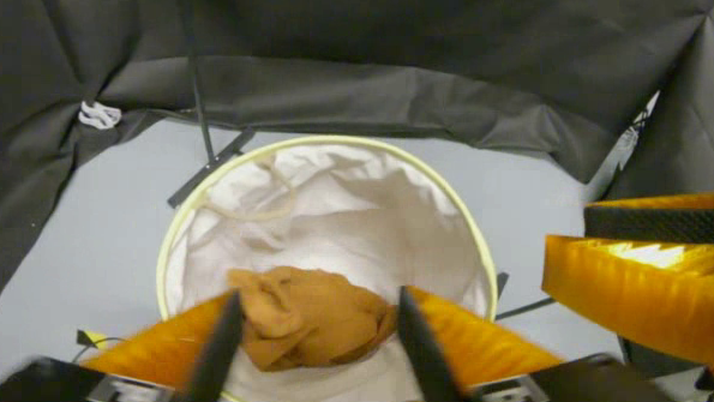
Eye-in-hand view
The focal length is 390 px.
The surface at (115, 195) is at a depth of 0.947 metres.
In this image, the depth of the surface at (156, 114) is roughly 1.027 metres.
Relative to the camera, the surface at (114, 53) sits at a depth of 0.769 metres.
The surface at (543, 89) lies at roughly 0.981 metres from the camera.
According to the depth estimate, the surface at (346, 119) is 0.940 metres from the camera.
